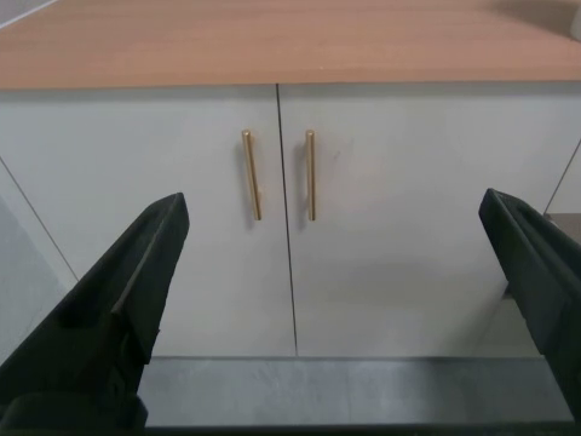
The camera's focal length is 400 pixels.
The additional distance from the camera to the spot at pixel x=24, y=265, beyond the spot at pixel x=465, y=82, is 22 cm.
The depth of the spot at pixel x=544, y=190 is 58 cm.
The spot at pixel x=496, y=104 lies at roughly 49 cm from the camera.
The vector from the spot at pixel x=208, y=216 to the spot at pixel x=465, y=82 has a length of 42 cm.
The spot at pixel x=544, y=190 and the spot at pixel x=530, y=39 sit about 22 cm from each other.
